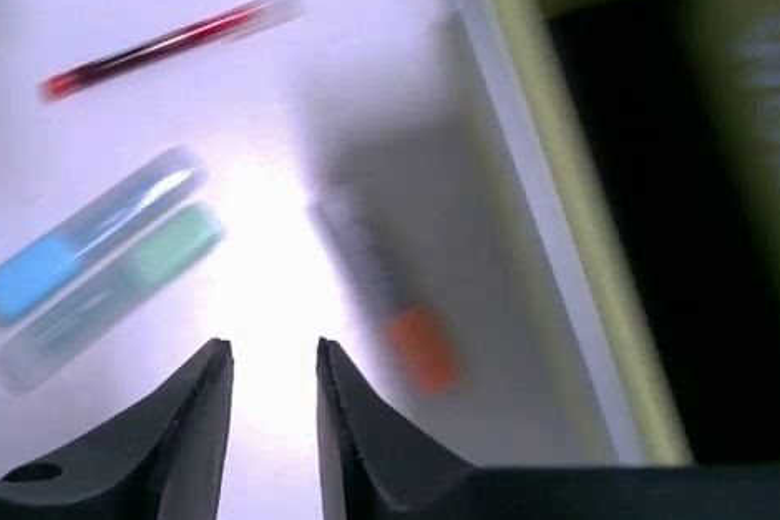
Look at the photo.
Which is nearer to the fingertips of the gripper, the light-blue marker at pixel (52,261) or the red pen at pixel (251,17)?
The light-blue marker.

